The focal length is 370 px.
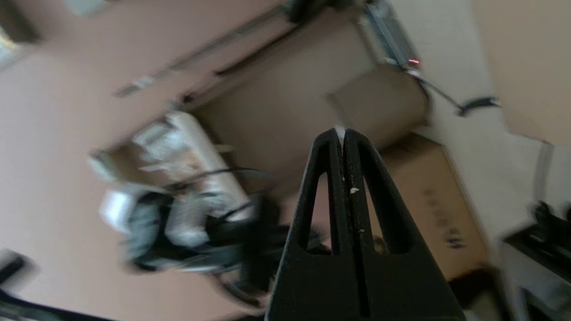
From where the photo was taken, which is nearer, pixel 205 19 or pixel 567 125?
pixel 567 125

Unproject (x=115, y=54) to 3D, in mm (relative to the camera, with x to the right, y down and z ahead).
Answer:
(-571, -360, 1289)

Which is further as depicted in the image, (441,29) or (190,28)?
(190,28)

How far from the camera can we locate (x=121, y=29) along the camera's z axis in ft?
4.194

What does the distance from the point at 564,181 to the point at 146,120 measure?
124.6 centimetres

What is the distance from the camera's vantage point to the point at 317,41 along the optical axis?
1.279m

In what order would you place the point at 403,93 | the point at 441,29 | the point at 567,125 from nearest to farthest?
1. the point at 567,125
2. the point at 441,29
3. the point at 403,93

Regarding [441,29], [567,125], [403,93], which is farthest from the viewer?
[403,93]

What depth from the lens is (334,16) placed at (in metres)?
1.268

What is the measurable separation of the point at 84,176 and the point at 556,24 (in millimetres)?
1437

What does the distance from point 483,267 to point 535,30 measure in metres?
1.384

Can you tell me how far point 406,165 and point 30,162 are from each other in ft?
4.431

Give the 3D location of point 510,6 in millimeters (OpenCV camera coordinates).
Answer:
(261, -179, 407)

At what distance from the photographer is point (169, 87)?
1319 mm

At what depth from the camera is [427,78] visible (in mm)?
1109

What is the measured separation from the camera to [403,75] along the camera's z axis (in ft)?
4.052

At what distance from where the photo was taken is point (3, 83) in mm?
1281

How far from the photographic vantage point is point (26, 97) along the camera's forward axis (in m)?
1.293

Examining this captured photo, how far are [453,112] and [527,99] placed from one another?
2.149 feet

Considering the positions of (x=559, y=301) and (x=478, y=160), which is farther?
(x=478, y=160)

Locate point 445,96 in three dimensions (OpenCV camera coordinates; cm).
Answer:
(47.1, -18.9, 105.9)

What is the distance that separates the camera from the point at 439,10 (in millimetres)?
819

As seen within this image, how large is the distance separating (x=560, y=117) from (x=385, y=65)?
0.885m
